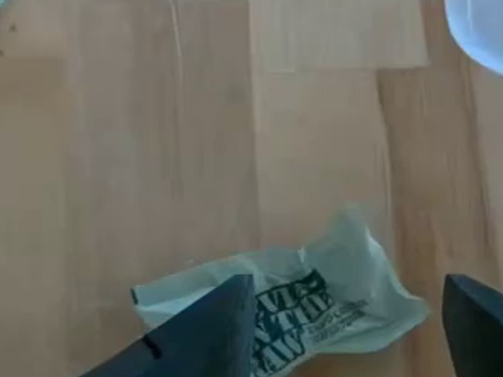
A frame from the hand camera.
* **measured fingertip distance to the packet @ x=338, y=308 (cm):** 0.7
